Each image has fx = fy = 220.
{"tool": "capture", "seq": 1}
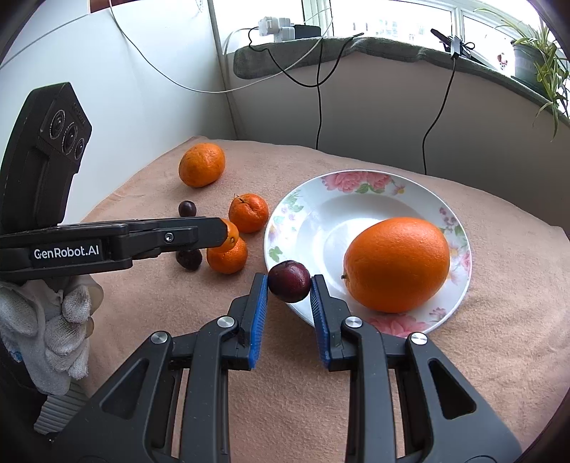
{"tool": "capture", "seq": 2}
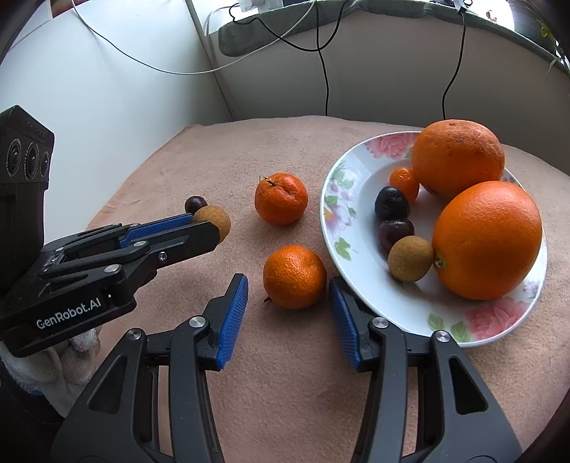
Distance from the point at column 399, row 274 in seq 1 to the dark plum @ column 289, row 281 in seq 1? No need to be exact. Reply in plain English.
The distance from the dark plum @ column 289, row 281 in seq 1 to the point at column 399, row 274 in seq 1 is 6cm.
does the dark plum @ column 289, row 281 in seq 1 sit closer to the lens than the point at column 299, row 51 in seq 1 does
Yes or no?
yes
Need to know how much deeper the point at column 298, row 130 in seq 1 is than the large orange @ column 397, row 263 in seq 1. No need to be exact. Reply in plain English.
The front-to-back separation from the large orange @ column 397, row 263 in seq 1 back to the point at column 298, row 130 in seq 1 is 37cm.
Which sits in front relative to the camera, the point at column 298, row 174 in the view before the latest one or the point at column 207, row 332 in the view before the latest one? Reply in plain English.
Between the point at column 298, row 174 in the view before the latest one and the point at column 207, row 332 in the view before the latest one, the one more in the foreground is the point at column 207, row 332 in the view before the latest one.
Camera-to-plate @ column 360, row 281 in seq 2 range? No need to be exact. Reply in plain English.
The z-distance from the camera to the plate @ column 360, row 281 in seq 2 is 10cm.
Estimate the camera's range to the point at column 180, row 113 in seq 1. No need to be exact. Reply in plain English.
Looking through the camera, the point at column 180, row 113 in seq 1 is about 41cm away.
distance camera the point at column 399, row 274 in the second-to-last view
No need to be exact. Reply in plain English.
The camera sees the point at column 399, row 274 in the second-to-last view at a depth of 11cm.
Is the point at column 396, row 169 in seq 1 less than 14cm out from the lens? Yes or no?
no
